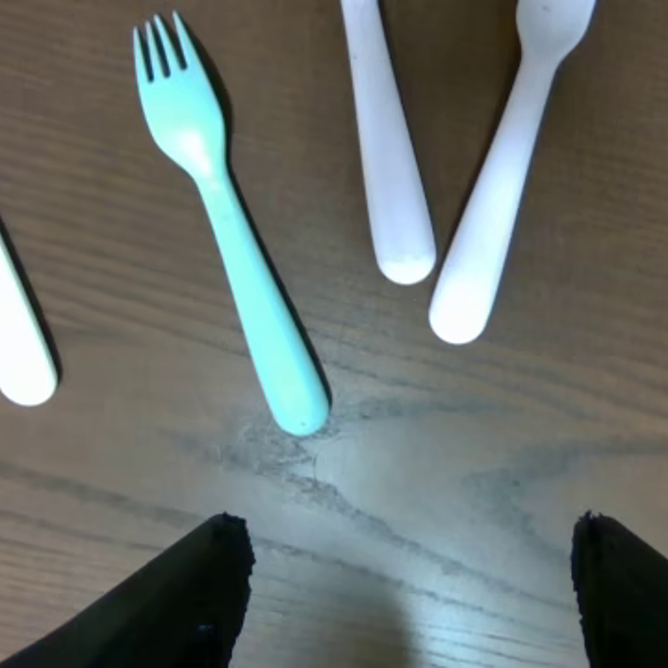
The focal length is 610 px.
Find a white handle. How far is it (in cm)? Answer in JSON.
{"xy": [398, 212], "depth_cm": 21.5}
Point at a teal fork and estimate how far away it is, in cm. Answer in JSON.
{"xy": [180, 104], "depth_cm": 20.7}
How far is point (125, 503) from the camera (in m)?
0.244
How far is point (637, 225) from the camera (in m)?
0.225
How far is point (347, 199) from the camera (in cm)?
22.3
